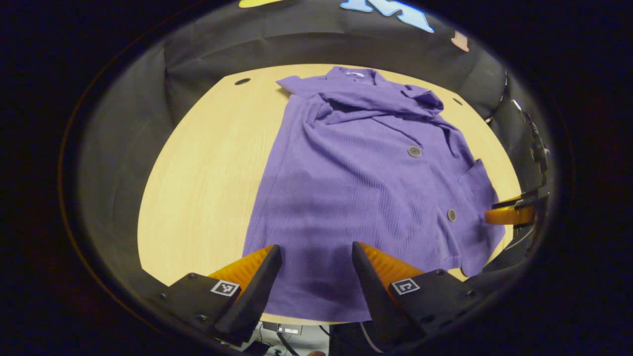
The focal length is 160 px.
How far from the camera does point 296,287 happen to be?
0.14 meters

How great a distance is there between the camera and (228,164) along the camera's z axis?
22.1 centimetres

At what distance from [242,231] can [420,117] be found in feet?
1.31

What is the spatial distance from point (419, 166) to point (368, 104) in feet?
0.53

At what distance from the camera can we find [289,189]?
193mm

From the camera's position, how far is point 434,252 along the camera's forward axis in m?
0.15

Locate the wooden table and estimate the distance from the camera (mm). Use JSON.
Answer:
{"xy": [208, 167], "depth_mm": 219}

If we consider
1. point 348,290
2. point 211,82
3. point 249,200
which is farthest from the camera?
point 211,82

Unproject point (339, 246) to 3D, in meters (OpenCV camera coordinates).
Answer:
(0.026, 0.080, 0.159)

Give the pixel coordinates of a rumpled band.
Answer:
(376, 101)

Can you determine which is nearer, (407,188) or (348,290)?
(348,290)

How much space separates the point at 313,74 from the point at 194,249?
23.44 inches

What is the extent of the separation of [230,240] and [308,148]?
179 mm

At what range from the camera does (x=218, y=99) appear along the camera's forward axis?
343 millimetres

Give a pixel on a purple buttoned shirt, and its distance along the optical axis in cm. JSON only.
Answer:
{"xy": [366, 178], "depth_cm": 19.7}

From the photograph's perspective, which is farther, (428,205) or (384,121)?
(384,121)

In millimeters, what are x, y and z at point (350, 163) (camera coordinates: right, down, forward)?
(45, -28, 204)

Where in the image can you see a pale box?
(287, 331)

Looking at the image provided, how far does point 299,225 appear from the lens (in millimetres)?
173

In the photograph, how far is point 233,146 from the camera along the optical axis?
0.24 metres

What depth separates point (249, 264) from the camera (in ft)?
0.33
